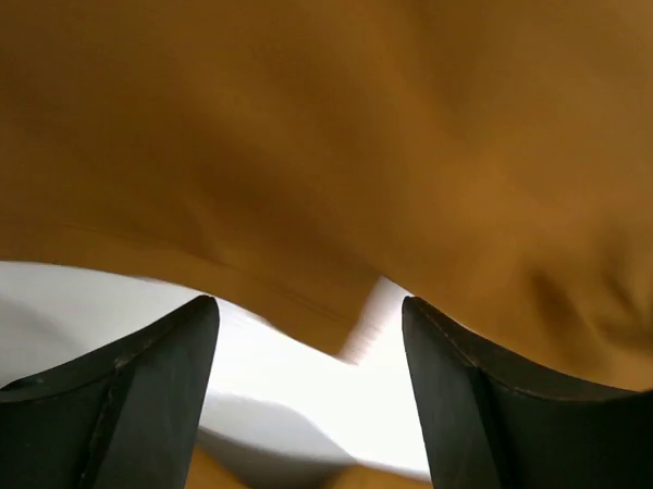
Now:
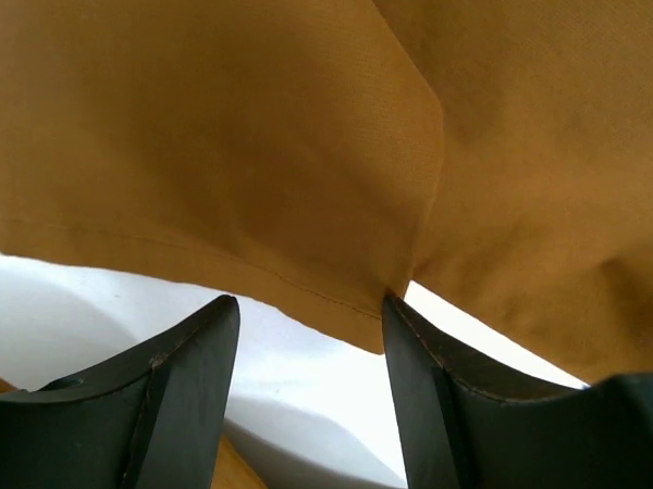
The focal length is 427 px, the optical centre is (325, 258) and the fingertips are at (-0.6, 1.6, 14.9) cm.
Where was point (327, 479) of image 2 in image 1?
[278, 464]
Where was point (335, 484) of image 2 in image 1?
[287, 467]
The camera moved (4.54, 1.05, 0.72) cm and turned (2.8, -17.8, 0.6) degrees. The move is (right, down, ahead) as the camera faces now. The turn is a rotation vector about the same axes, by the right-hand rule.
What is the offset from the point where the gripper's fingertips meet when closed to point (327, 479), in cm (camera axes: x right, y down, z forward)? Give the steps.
Same point in image 1: (278, 464)
Lens distortion: small
Corrected for the turn = (278, 464) rotated by (-2.8, 17.8, -0.6) degrees = (415, 494)
Parallax in x = 415 - 327 = 88 px
Pixels from centre = 415 - 325 = 90 px
Depth = (focal length · move right - pixels from centre · move ahead) / parallax = (427 · 4.54 - 90 · 0.72) / 88 = (1938.58 - 64.8) / 88 = 1873.78 / 88 = 21.3 cm
Right of the camera = (x - centre x) · depth / focal length = (327 - 325) · 21.3 / 427 = 0.1 cm
Down from the camera = (y - centre y) · depth / focal length = (479 - 258) · 21.3 / 427 = 11.0 cm
From the fingertips = (right, down, depth) - fingertips = (0.1, 11.0, 21.3) - (-0.6, 1.6, 14.9) = (0.7, 9.4, 6.4) cm
If I closed now, would that point be between the fingertips? no
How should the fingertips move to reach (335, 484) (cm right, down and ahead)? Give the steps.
Same point in image 1: (287, 467)
Lens distortion: small
Corrected for the turn = (287, 467) rotated by (-2.8, 17.8, -0.6) degrees = (425, 498)
Parallax in x = 425 - 335 = 90 px
Pixels from centre = 425 - 325 = 100 px
Depth = (focal length · move right - pixels from centre · move ahead) / parallax = (427 · 4.54 - 100 · 0.72) / 90 = (1938.58 - 72) / 90 = 1866.58 / 90 = 20.7 cm
Right of the camera = (x - centre x) · depth / focal length = (335 - 325) · 20.7 / 427 = 0.5 cm
Down from the camera = (y - centre y) · depth / focal length = (484 - 258) · 20.7 / 427 = 11.0 cm
From the fingertips = (right, down, depth) - fingertips = (0.5, 11.0, 20.7) - (-0.6, 1.6, 14.9) = (1.1, 9.4, 5.8) cm
If I closed now, would that point be between the fingertips? no
